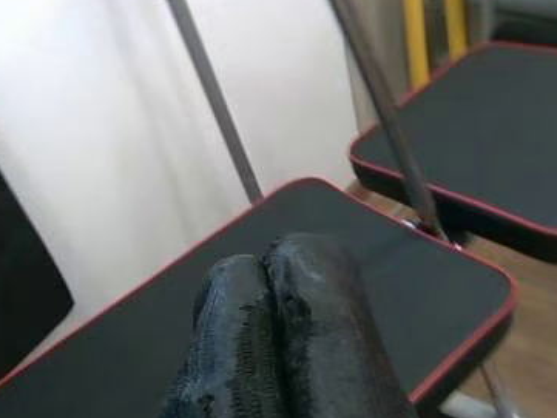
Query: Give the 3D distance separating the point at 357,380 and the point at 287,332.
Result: Straight line: 1.1 centimeters.
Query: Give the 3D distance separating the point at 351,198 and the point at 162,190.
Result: Straight line: 35.3 centimeters.
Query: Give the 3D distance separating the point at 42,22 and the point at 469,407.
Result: Straight line: 73.6 centimeters.
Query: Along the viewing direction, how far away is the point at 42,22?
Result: It's 69.1 centimeters away.
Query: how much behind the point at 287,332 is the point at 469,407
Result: Around 79.3 centimeters deeper.
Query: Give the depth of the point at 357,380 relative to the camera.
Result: Somewhere near 6.8 centimeters.
